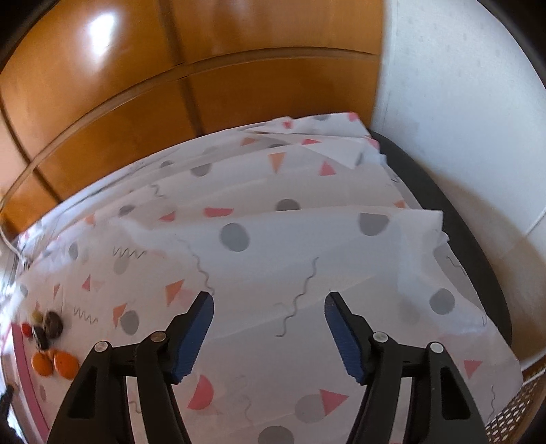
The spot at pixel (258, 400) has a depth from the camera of 5.7 in.
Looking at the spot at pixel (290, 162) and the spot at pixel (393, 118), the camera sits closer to the spot at pixel (290, 162).
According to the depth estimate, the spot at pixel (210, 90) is 10.8 in from the camera.
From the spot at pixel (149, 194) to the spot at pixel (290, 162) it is 8.0 in.
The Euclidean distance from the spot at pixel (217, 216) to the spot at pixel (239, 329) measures 5.5 in.
